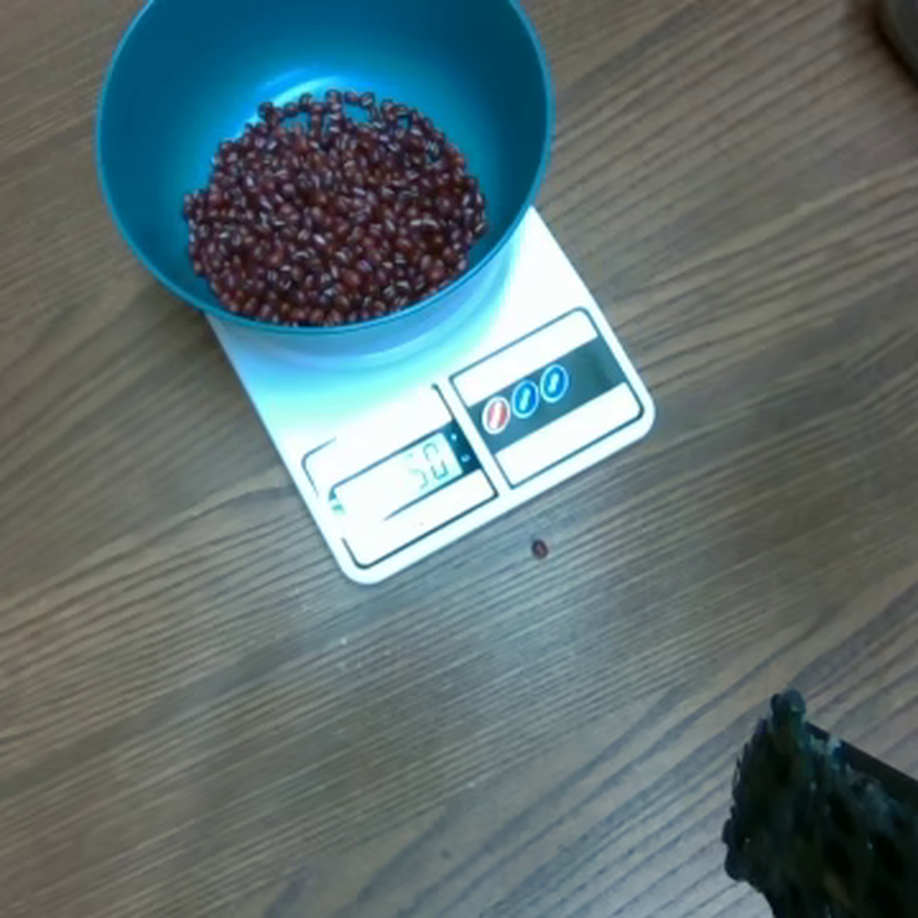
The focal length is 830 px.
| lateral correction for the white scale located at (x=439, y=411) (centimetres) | 3.4 right |
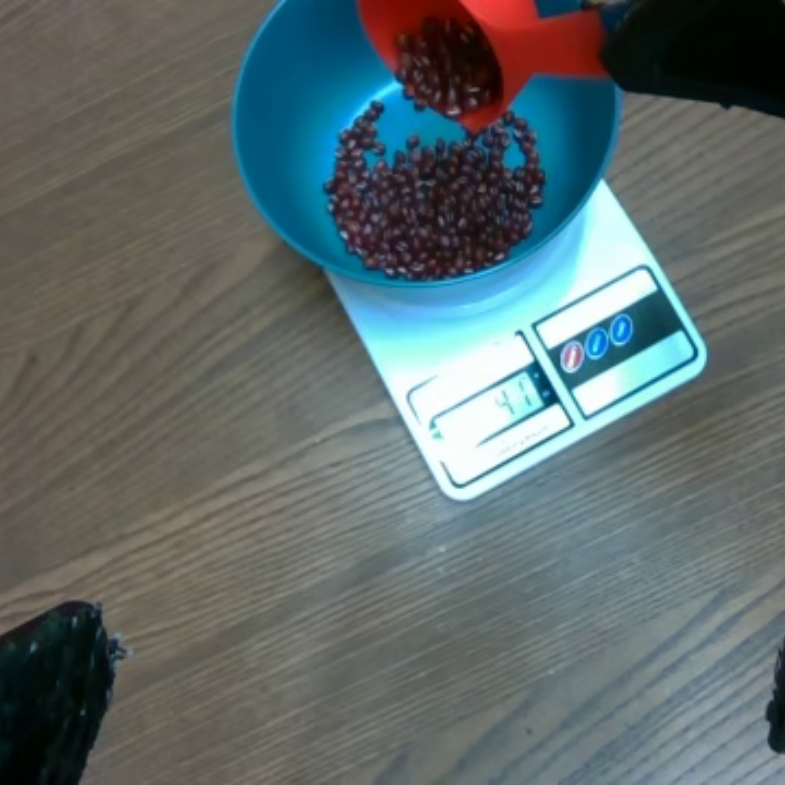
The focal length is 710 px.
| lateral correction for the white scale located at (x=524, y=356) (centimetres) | 3.4 right |
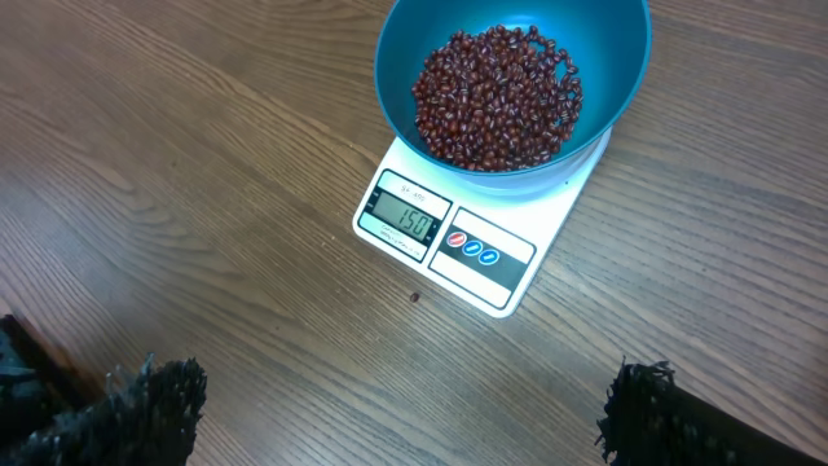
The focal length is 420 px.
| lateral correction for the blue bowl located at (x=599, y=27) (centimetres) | 12.7 right |
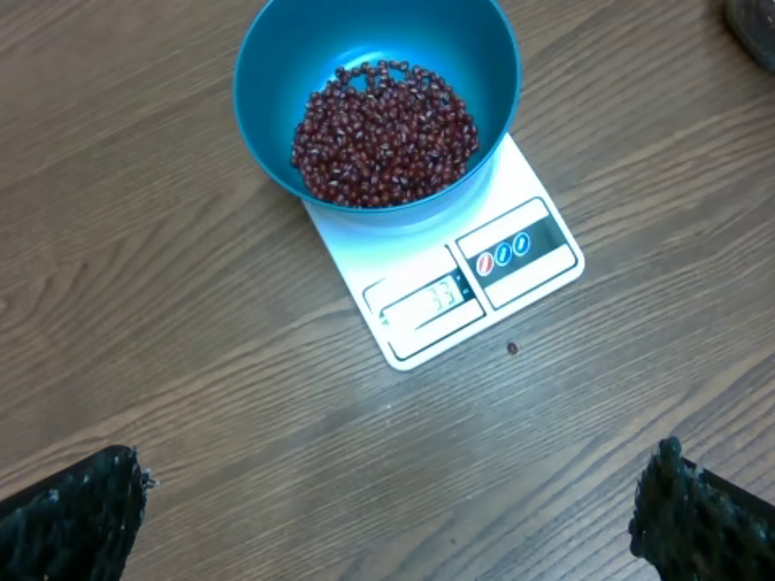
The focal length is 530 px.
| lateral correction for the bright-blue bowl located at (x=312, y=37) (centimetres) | 5.9 left |
